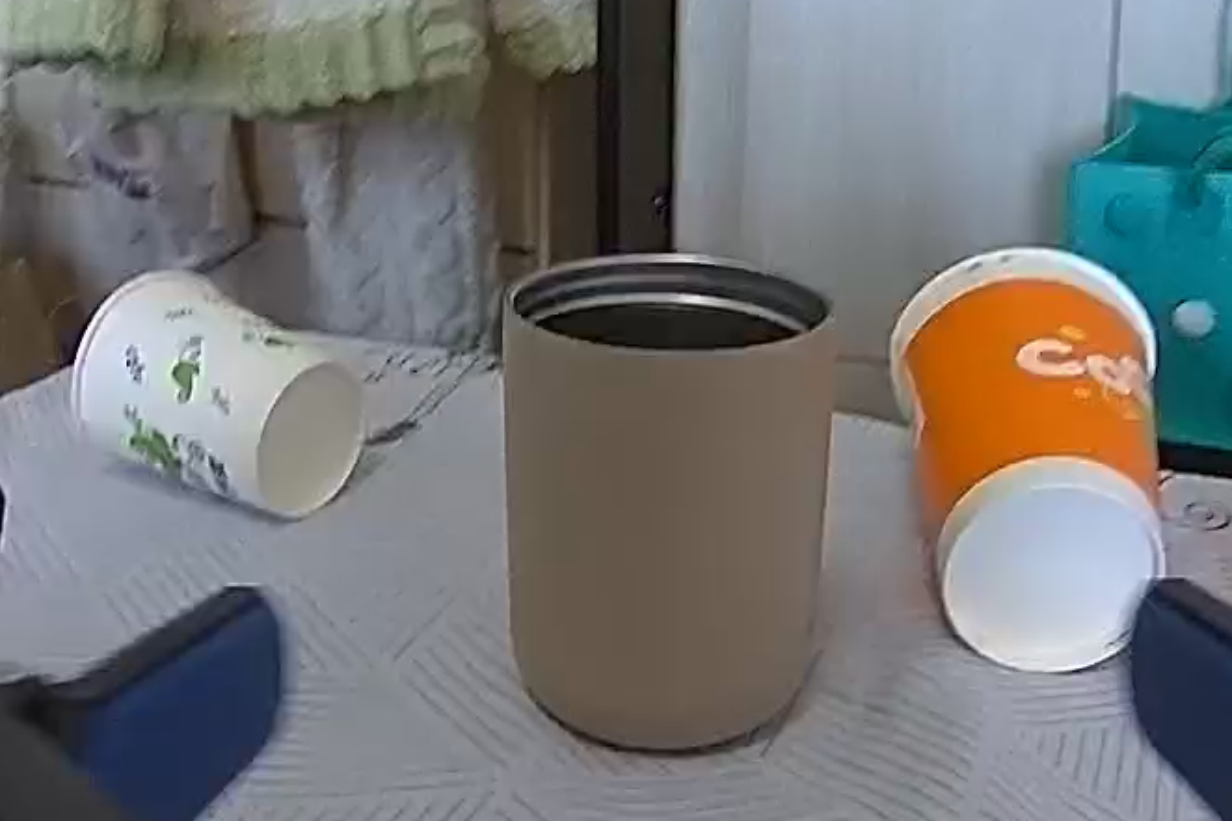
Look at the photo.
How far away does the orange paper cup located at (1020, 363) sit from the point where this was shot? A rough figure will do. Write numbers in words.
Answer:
Fifteen inches.
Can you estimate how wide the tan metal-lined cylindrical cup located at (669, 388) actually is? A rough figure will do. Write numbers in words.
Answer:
Three inches.
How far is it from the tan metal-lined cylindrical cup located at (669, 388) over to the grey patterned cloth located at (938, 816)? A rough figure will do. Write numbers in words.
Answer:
Four inches.
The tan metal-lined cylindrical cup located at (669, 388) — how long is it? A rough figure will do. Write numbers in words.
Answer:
Five inches.
